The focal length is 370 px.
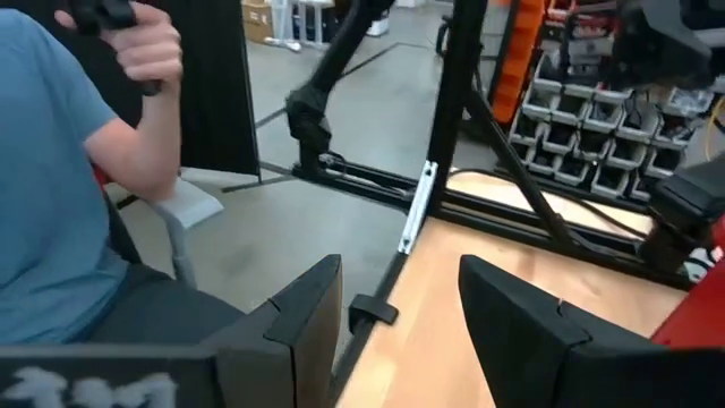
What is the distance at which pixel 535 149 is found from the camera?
2.03 meters

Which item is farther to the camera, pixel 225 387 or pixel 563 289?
pixel 563 289

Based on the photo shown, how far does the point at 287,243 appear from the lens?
68.34 inches

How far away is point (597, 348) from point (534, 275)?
54.0 centimetres

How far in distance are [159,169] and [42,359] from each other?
60.4cm

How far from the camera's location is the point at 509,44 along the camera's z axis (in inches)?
85.87

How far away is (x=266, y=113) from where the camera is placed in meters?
2.82

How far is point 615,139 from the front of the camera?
1876 mm

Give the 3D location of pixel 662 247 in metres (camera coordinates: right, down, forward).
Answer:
(0.435, 0.061, 0.530)

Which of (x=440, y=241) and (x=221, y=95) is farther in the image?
(x=221, y=95)

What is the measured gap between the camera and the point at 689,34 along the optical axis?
9.88 inches

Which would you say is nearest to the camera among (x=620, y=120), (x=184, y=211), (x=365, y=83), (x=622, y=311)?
(x=622, y=311)

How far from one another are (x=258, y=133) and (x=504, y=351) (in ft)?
8.83

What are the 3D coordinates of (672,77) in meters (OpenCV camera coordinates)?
(0.228, -0.095, 0.268)

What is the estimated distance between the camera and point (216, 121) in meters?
1.90

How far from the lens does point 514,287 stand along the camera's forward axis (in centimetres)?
8.0

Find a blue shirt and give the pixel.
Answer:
[45, 170]

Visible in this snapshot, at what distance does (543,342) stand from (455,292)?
18.44 inches
